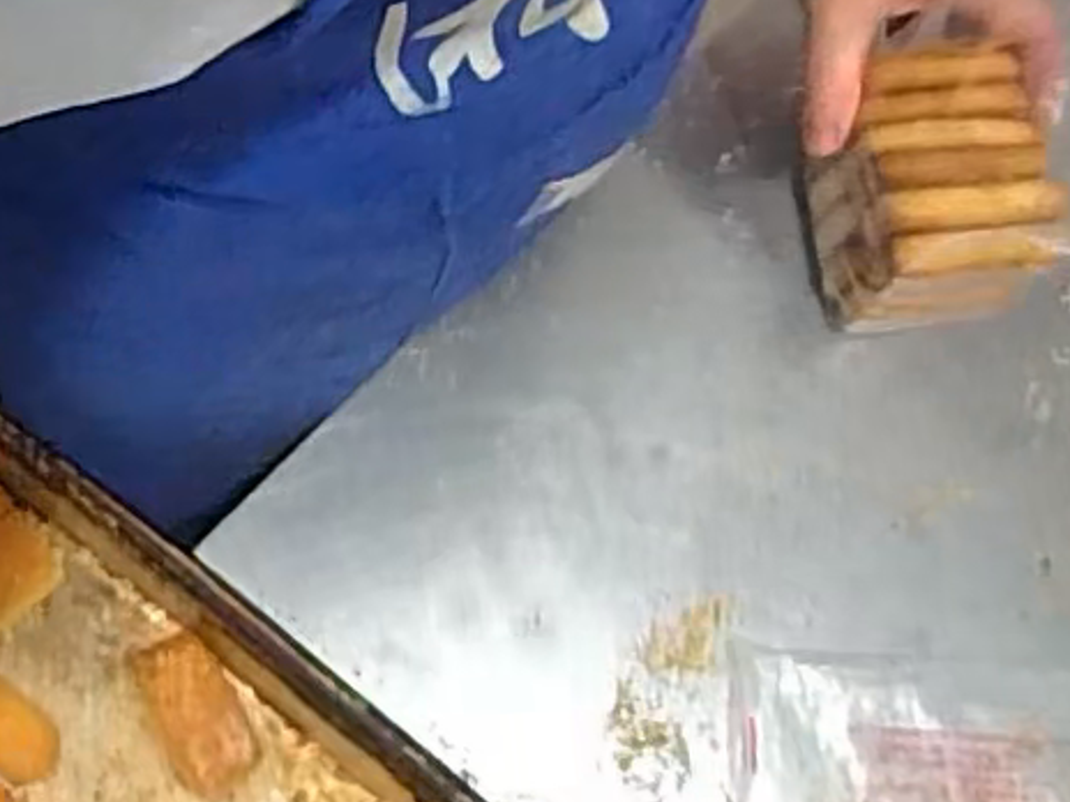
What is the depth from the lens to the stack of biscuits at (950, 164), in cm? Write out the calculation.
Edges: (934, 33), (934, 320)
Actual size across the line of sight ≈ 11.6 cm
Size in pixels = 320 - 33 = 287 px
Focal length ≈ 1370 px
Depth = focal length × actual size / size in pixels = 1370 × 11.6 / 287 = 55.4 cm
